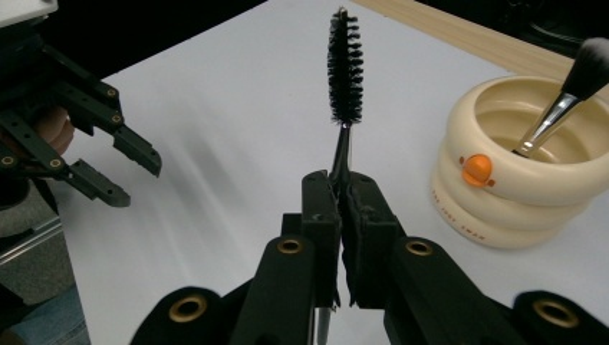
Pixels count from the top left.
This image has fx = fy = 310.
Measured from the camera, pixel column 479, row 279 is 0.235 metres away.
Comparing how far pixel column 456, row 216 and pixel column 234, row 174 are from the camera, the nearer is pixel column 456, row 216.
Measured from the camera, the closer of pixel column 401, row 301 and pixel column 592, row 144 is pixel column 401, row 301.
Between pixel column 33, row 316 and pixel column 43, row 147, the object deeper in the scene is pixel column 33, row 316.
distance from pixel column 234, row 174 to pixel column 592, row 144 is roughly 0.295 metres
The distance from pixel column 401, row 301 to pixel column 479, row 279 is 0.213 metres.
